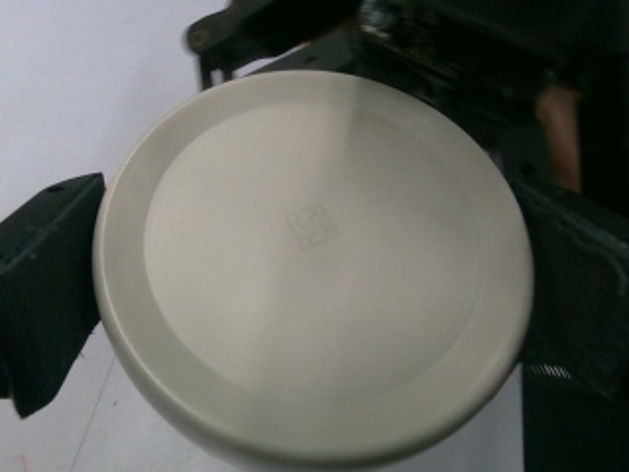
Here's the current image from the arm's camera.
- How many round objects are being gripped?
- One round object is being gripped.
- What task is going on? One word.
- Grasping
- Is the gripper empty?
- No, it's holding something.
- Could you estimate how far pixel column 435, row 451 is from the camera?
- That's 20.4cm.
